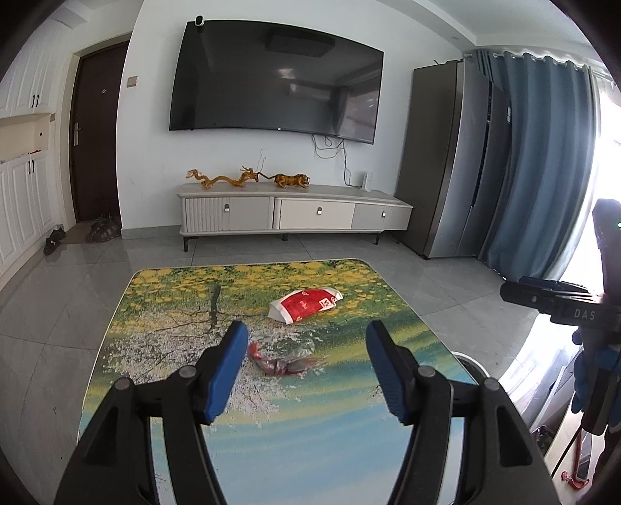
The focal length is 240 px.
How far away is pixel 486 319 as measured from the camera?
1188 millimetres

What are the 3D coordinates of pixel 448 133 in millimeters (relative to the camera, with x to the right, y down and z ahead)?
(1082, -984, 1392)

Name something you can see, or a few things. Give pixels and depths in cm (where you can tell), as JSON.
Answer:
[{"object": "table", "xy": [163, 447]}, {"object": "crumpled red wrapper", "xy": [285, 363], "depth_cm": 32.4}, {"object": "red-and-white packet", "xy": [307, 306], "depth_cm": 39.9}]

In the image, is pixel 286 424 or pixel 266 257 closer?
pixel 286 424

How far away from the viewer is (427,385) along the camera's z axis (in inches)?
2.56

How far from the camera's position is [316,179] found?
184.4cm

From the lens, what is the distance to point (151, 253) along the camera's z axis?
1.403 m

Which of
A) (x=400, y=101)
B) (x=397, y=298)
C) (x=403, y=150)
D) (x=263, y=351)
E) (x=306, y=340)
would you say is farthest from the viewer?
(x=403, y=150)

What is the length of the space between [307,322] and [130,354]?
0.308 meters

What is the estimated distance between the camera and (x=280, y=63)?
1.237 metres

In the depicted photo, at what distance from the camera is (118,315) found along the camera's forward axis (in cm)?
33.5

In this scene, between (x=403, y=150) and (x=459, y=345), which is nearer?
(x=459, y=345)

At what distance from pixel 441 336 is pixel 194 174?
176.5 centimetres

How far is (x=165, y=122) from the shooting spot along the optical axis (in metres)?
1.252

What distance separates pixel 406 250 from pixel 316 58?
175.3 cm

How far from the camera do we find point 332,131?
1.620 m

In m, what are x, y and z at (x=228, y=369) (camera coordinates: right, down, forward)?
(-0.031, 0.042, 0.083)

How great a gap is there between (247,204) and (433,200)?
1.421m
